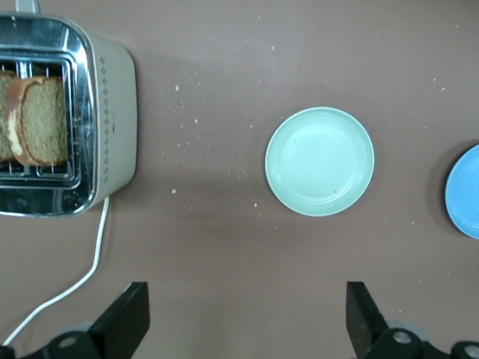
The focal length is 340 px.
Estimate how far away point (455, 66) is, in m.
0.612
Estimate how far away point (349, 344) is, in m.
0.691
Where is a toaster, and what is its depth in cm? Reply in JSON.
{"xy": [34, 43], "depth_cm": 38.7}
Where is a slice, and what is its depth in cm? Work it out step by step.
Location: (35, 99)
Endpoints: (33, 77), (39, 164)
Size in pixels = √((39 - 33)² + (164 - 77)²) = 87 px
True size ≈ 9.9 cm
Depth = focal length · true size / size in pixels = 340 · 9.9 / 87 = 38.7 cm
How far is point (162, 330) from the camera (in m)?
0.655
